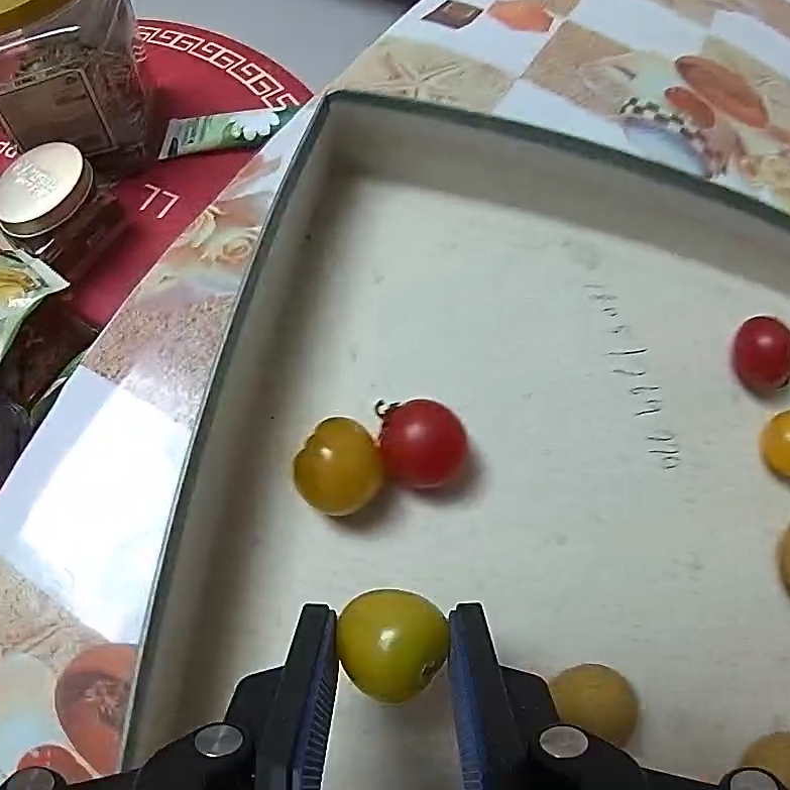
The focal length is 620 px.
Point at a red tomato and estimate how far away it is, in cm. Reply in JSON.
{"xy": [424, 442], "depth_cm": 15.0}
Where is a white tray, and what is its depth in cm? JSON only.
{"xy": [590, 198], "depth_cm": 18.5}
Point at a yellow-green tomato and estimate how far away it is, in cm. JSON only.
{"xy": [390, 644], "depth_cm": 11.1}
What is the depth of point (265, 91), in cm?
45.4
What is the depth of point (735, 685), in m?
0.155
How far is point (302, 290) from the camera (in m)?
0.181
